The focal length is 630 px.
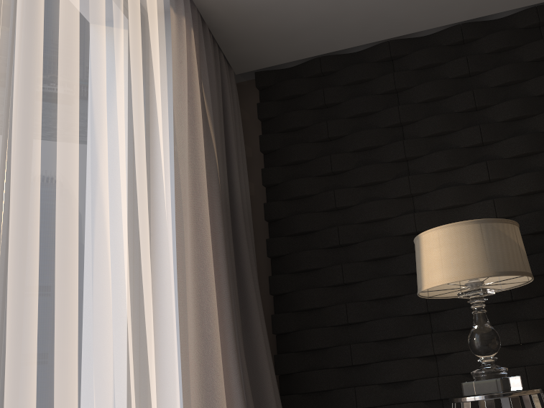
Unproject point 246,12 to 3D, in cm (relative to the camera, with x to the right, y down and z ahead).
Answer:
(-12, -94, 314)

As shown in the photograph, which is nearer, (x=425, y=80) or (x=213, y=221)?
(x=213, y=221)

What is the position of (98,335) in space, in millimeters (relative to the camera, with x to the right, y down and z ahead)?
(-452, 346, 1757)

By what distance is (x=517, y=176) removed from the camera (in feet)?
9.74

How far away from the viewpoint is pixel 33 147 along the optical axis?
1535 millimetres

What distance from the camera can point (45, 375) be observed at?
154cm

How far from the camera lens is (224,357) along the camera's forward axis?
257 cm

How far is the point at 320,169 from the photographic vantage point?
3.38 metres

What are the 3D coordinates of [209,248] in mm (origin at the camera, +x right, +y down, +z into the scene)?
(-249, 179, 2630)

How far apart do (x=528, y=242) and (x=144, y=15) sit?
6.45 ft

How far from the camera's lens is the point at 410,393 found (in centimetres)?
293

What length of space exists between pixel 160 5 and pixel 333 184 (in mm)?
1259

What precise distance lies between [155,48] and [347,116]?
1.25m

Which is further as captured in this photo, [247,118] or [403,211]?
[247,118]

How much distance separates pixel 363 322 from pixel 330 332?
0.18m

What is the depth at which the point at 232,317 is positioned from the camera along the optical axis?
2.62 m

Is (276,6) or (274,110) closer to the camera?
(276,6)

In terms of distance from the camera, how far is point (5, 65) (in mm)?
1554

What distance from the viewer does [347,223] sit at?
3272 millimetres

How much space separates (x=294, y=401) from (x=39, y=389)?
5.88 ft

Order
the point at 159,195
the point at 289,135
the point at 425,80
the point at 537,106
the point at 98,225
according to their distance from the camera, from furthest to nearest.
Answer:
1. the point at 289,135
2. the point at 425,80
3. the point at 537,106
4. the point at 159,195
5. the point at 98,225

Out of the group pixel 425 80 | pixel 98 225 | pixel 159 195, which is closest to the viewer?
pixel 98 225

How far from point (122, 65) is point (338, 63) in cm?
165
